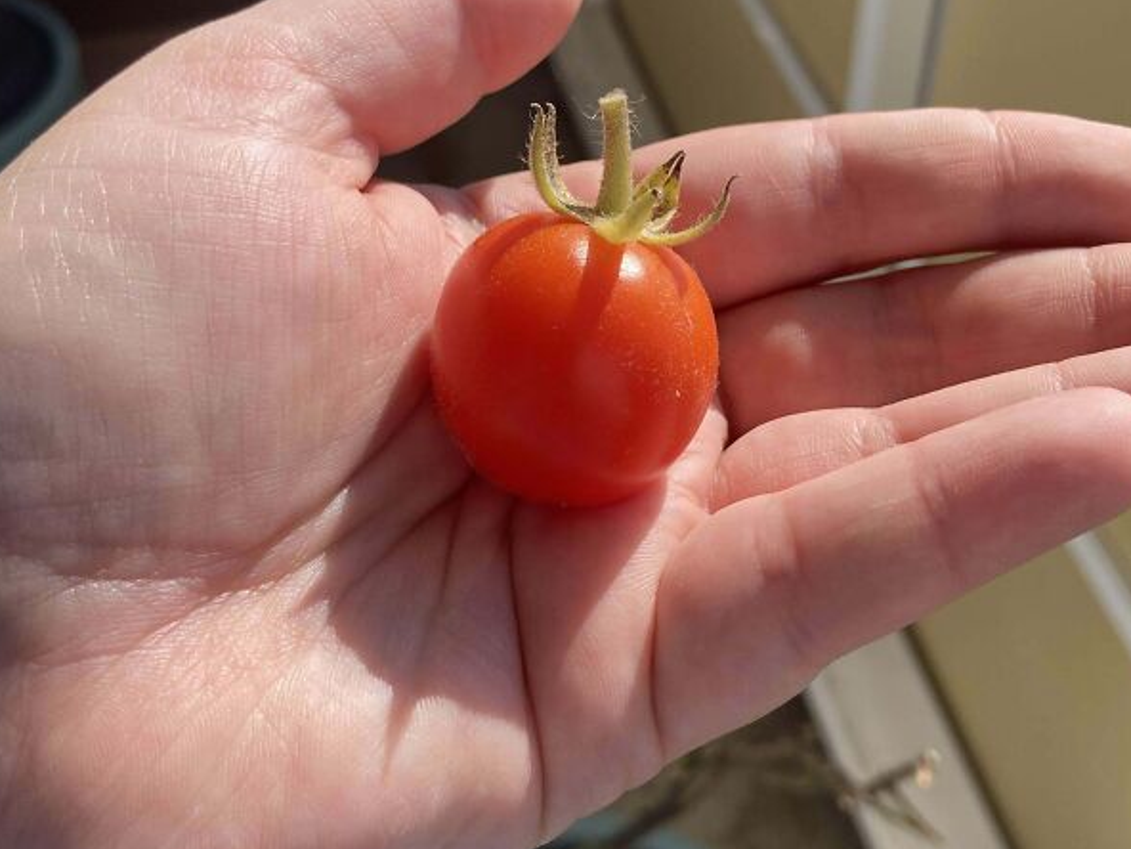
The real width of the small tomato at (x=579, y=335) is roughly 28 mm.
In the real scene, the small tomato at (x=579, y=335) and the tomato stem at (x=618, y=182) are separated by 17 mm, point to point.
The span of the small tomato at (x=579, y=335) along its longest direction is 41 mm.
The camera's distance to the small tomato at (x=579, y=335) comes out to 236 mm.
